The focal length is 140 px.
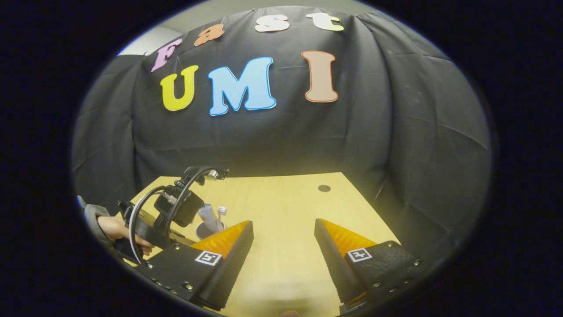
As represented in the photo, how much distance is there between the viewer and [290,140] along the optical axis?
2.110 feet

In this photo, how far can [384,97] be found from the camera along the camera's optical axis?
0.48 metres

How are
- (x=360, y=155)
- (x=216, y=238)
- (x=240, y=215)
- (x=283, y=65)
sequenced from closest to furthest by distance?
(x=216, y=238) → (x=240, y=215) → (x=283, y=65) → (x=360, y=155)

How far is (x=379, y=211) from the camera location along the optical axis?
0.62m

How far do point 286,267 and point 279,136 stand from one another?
1.873 ft

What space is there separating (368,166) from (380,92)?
1.432 feet

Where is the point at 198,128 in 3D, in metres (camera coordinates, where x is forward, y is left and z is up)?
(0.670, 0.467, 0.216)

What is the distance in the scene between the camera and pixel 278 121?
60.7cm

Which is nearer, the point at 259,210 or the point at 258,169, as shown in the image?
the point at 259,210

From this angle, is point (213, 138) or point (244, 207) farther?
point (213, 138)

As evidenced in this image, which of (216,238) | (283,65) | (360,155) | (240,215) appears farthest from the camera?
(360,155)

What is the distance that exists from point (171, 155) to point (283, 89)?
81.1cm

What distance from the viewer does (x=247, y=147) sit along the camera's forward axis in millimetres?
677

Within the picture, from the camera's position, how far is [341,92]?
0.53 m

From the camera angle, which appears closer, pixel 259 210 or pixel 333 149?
pixel 259 210

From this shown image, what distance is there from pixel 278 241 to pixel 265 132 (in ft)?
1.67

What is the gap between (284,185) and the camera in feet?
2.01

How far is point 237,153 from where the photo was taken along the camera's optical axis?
0.70 metres

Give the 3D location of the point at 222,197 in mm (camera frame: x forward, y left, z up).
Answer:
(533, 247, -167)

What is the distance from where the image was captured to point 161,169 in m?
0.74

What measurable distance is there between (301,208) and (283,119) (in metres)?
0.43

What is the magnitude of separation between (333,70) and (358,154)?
1.567 ft

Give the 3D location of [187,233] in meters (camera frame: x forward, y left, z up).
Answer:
(0.331, 0.312, -0.266)
